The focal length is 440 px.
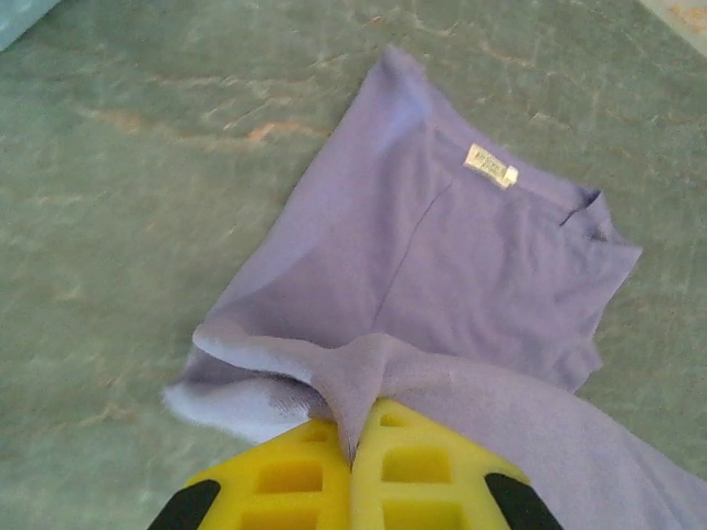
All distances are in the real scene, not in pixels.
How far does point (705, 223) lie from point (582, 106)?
0.167m

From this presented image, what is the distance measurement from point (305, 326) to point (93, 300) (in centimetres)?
12.0

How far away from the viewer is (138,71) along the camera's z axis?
25.0cm

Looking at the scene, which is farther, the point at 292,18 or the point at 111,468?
the point at 292,18

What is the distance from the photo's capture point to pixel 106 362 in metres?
0.239

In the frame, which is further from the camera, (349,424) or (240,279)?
(240,279)

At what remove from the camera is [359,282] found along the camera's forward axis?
0.280 m

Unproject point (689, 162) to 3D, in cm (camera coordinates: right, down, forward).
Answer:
(31.0, -9.4, 39.0)

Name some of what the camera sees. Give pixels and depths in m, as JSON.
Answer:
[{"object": "pale neck label", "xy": [489, 166], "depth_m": 0.320}]

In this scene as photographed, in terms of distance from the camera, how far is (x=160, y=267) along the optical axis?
9.84 inches

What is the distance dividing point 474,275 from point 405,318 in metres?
0.064

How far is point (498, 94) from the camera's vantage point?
1.076 ft

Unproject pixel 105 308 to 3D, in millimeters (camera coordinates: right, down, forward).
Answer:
(-135, 24, 240)

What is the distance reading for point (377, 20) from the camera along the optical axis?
299mm

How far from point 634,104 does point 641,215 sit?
9.7cm

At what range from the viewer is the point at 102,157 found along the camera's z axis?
24.3cm

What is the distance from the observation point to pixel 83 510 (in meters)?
0.233

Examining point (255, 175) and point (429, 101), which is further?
point (429, 101)
